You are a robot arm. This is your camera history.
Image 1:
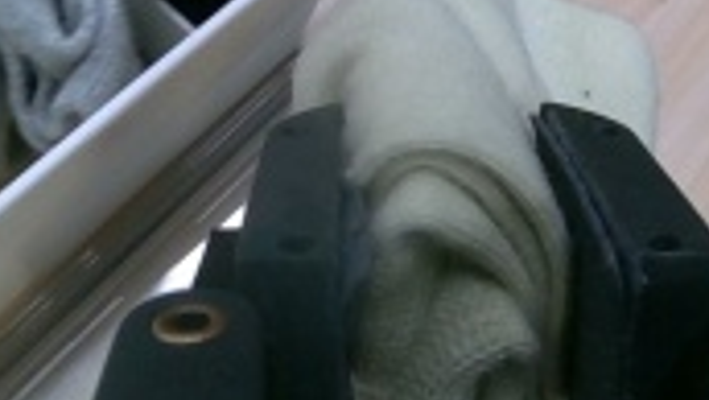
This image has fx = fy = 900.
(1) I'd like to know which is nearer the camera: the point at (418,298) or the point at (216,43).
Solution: the point at (418,298)
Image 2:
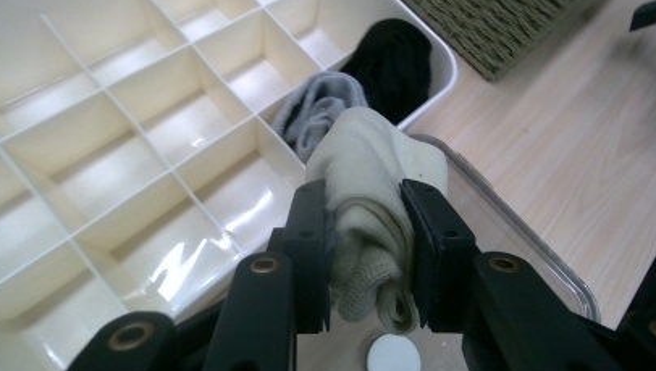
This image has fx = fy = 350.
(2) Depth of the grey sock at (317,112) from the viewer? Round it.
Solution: approx. 20 cm
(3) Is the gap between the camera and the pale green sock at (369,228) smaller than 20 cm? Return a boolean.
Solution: true
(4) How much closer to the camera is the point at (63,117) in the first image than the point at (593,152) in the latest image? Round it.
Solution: 16 cm
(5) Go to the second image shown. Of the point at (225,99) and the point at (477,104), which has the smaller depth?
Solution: the point at (225,99)
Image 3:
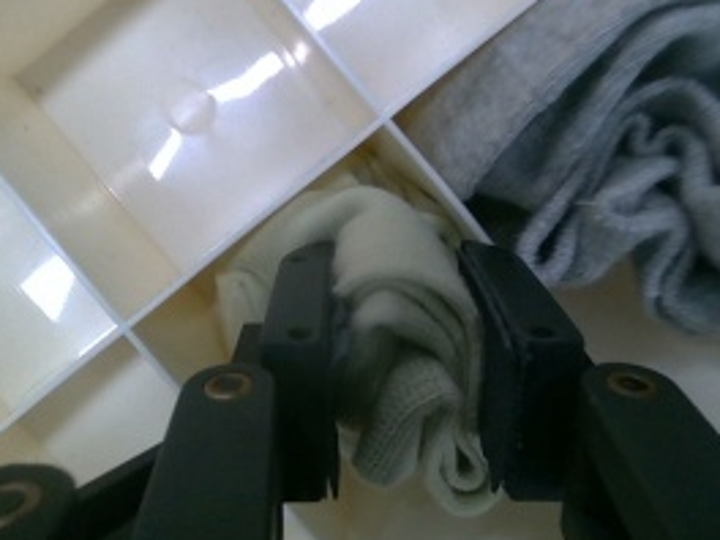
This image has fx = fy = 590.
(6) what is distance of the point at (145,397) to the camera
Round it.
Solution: approx. 15 cm
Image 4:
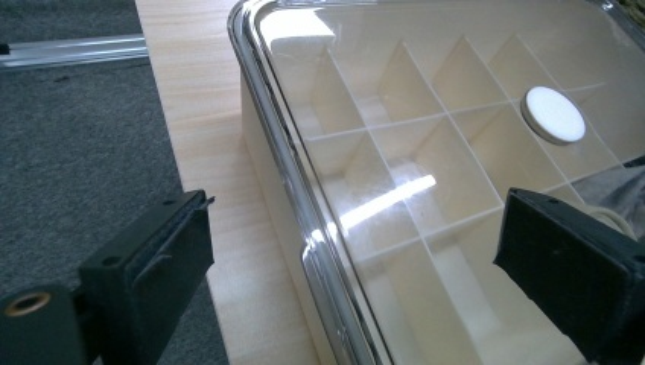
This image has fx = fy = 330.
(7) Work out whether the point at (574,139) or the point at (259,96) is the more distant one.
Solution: the point at (574,139)
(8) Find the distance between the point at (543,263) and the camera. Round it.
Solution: approx. 8 cm
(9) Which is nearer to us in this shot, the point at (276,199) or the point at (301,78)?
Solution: the point at (276,199)
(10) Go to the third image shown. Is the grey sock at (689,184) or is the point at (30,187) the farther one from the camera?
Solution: the point at (30,187)
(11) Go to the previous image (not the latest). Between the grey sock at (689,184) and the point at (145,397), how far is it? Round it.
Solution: approx. 13 cm
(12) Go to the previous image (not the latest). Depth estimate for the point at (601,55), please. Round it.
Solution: approx. 8 cm
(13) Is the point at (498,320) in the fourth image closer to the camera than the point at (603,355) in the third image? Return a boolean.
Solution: false
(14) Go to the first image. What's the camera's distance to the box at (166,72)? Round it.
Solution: approx. 16 cm
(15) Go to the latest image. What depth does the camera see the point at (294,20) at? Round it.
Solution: approx. 17 cm
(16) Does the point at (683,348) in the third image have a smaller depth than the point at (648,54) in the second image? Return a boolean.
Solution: true
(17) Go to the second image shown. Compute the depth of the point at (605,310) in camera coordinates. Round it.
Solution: approx. 26 cm
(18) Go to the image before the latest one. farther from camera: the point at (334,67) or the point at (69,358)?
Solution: the point at (69,358)
